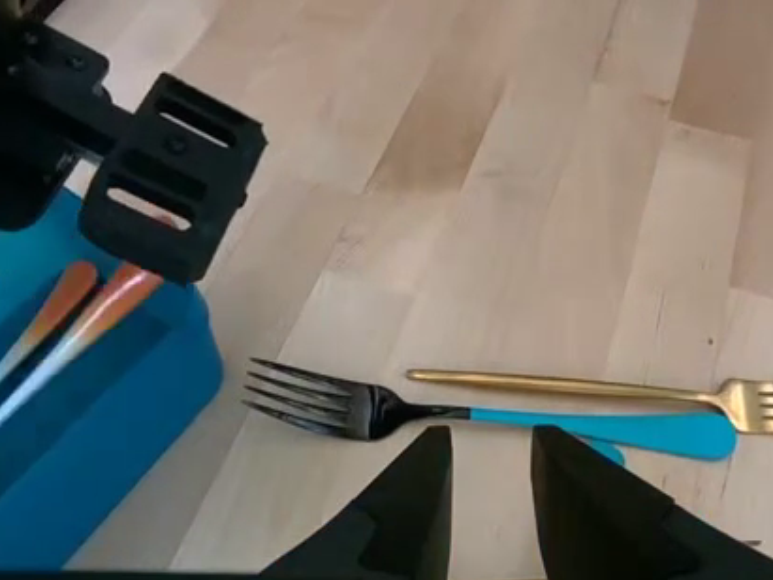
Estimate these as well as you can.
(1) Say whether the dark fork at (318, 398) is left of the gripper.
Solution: Yes
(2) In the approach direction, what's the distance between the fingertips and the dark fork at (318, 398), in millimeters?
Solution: 141 millimeters
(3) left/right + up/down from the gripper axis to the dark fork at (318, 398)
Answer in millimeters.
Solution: Left 59 millimeters, down 56 millimeters
